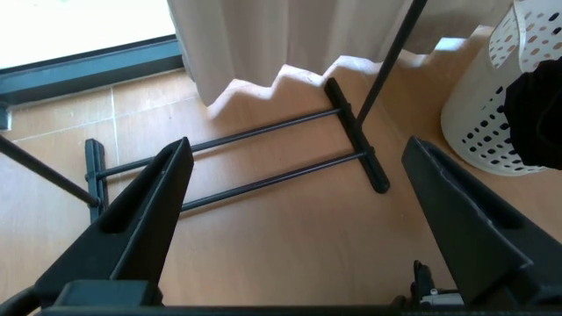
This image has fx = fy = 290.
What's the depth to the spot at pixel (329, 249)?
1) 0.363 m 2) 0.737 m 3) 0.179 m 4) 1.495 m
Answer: 2
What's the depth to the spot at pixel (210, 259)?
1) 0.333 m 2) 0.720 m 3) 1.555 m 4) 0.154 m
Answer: 2
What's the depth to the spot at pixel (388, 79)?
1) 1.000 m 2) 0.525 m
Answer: 1
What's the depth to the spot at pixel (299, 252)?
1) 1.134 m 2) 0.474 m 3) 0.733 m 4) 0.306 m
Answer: 3
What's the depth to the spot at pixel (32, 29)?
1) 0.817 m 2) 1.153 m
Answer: 1
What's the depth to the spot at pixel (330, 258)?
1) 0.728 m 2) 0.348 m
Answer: 1
